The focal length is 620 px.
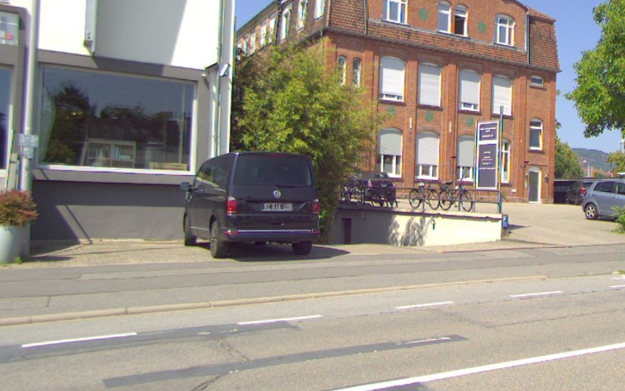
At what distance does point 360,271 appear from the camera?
11.2 metres

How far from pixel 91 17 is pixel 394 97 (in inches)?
912

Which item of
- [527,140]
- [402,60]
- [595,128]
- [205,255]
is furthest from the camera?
[527,140]

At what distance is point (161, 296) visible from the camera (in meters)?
9.28

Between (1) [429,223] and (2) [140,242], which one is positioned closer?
(2) [140,242]

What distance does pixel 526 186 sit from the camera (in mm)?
39593

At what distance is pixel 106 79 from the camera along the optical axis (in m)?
17.5

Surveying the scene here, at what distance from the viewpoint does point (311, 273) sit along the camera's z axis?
10908 mm

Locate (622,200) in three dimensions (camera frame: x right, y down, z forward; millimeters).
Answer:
(11353, 219, 21170)

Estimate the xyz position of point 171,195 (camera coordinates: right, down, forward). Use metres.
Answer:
(-3.42, -0.02, 16.39)

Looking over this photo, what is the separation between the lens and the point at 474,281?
34.1ft

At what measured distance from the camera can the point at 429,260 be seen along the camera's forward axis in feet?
41.6

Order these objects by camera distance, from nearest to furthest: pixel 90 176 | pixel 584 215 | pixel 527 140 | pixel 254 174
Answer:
1. pixel 254 174
2. pixel 90 176
3. pixel 584 215
4. pixel 527 140

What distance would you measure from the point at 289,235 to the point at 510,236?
834 cm

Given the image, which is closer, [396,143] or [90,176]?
[90,176]

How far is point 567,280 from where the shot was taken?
10.7m

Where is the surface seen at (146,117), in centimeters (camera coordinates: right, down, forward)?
(-564, -262, 2303)

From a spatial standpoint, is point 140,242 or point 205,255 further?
point 140,242

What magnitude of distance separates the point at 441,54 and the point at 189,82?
23.8 metres

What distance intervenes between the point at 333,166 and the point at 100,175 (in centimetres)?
593

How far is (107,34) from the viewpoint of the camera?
15.6m

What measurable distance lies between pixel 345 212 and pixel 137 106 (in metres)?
8.40

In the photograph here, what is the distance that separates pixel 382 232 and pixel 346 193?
3.57 metres
